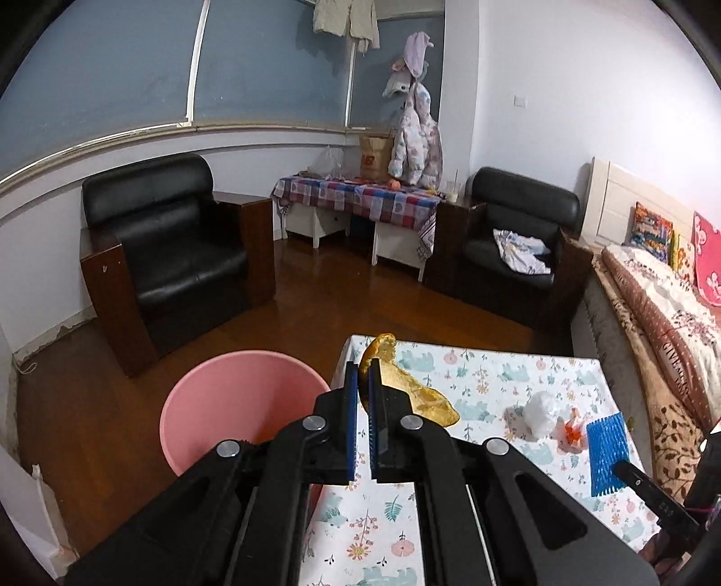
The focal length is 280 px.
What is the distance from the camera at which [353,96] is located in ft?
7.134

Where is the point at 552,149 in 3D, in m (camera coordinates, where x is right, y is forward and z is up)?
(1.368, 1.431, 1.056)

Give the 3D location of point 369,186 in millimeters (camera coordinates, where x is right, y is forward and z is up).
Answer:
(53, 1718, 724)

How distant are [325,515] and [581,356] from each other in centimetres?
122.6

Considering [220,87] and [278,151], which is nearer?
[220,87]

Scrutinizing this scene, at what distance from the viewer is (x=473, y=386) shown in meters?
0.394

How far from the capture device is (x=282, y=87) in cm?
160.8

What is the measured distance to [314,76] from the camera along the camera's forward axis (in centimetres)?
177.6

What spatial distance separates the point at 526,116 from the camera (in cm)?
143.1

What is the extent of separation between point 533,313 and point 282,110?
86.99 inches

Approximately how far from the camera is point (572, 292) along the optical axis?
114.4 cm

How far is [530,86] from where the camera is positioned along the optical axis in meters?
1.298

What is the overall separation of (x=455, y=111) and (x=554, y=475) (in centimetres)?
216.9

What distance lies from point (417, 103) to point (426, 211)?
834mm

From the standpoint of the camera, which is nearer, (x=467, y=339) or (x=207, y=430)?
(x=207, y=430)

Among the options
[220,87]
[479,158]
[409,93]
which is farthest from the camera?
[479,158]

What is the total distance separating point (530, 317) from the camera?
52.20 inches

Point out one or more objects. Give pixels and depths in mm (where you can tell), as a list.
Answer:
- yellow fruit peel (408, 388)
- bed (667, 316)
- checked side table (361, 199): 1710 mm
- pink bin (239, 406): 391 mm
